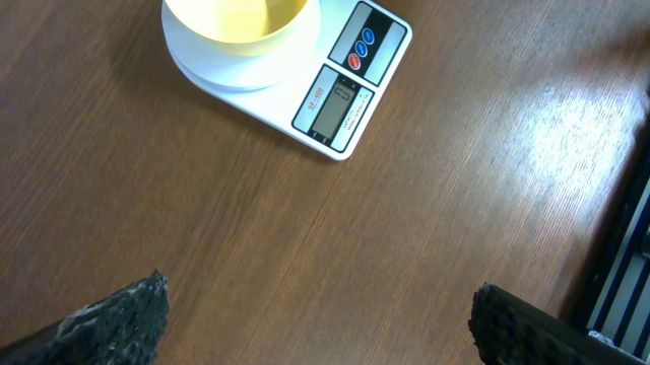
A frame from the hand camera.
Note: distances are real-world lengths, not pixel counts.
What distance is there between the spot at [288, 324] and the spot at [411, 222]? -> 15.0 centimetres
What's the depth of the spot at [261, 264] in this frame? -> 30.9 centimetres
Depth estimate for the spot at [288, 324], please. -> 30.4 centimetres
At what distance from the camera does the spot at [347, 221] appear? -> 31.5 centimetres
